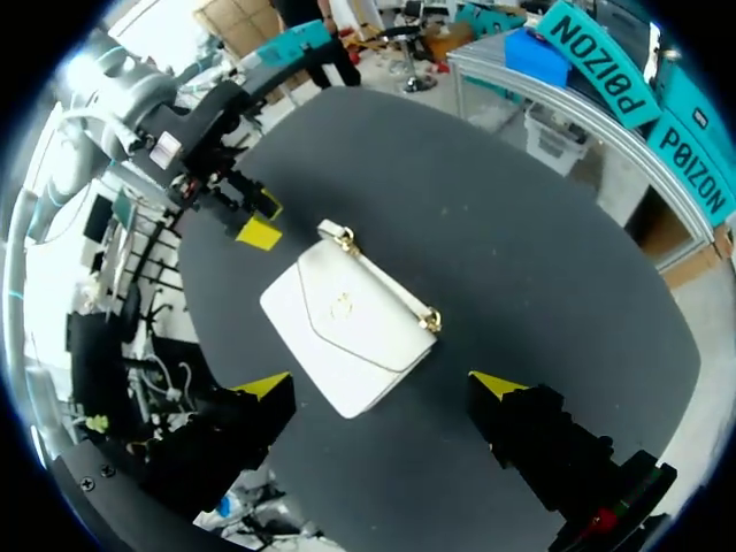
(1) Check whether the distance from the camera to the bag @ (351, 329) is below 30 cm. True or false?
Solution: true
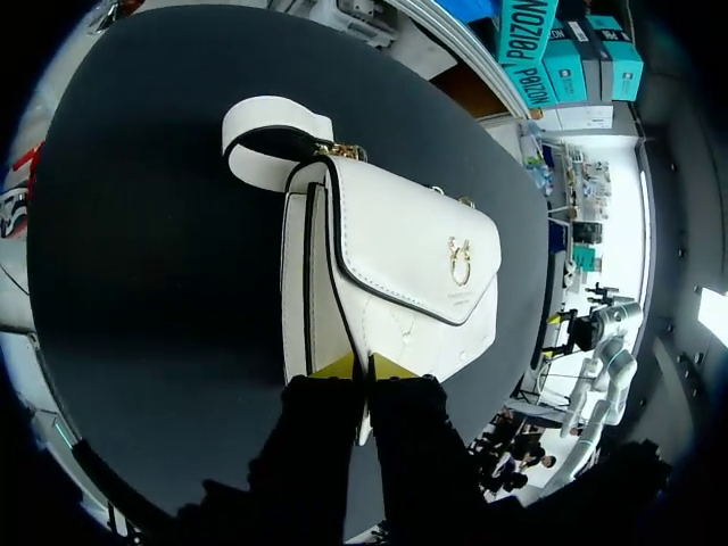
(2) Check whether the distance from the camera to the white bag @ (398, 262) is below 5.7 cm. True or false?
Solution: false
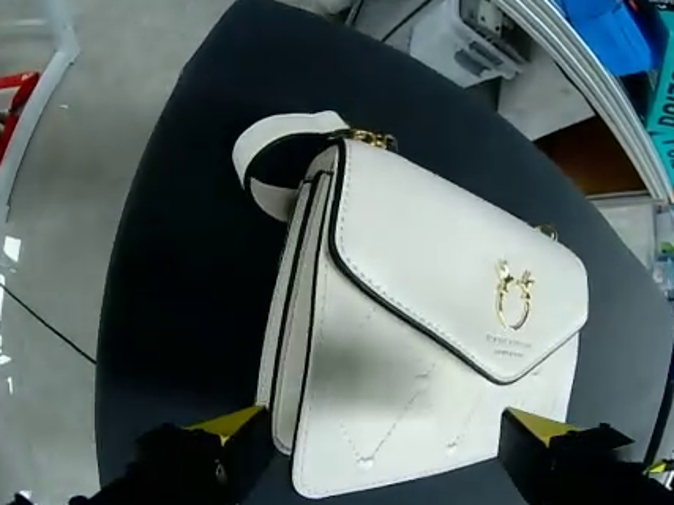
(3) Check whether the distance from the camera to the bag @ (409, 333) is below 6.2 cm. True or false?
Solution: false
